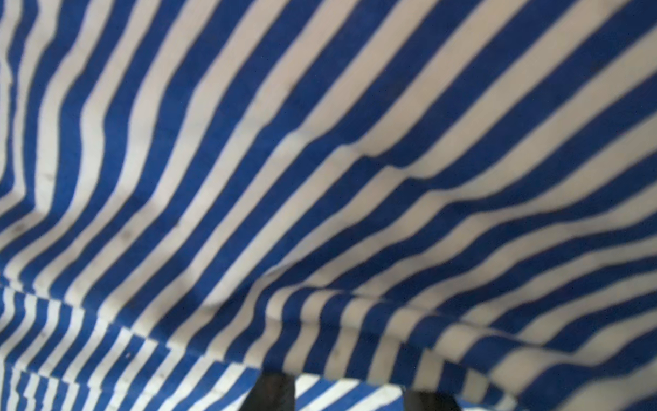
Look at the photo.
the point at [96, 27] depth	8.0 cm
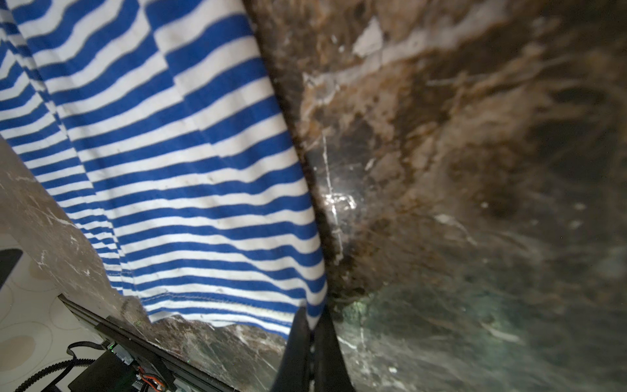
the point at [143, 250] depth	12.1 cm
